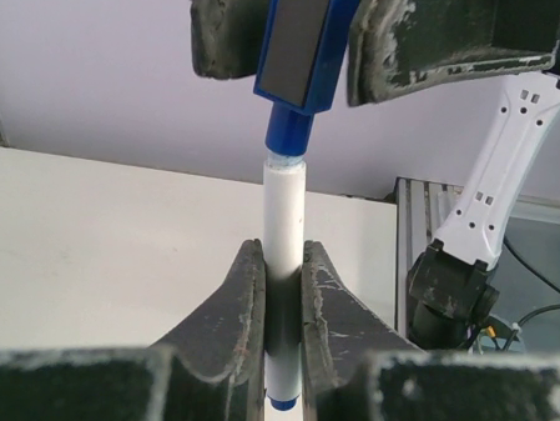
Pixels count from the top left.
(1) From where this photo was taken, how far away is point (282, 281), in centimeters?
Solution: about 11.1 cm
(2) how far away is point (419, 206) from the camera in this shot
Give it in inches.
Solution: about 33.1 in
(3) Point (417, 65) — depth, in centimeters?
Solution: about 9.7 cm
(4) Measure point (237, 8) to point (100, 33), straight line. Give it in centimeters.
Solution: about 80.7 cm
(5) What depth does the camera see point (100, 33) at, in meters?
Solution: about 0.821 m
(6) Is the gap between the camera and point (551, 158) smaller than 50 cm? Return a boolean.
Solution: false
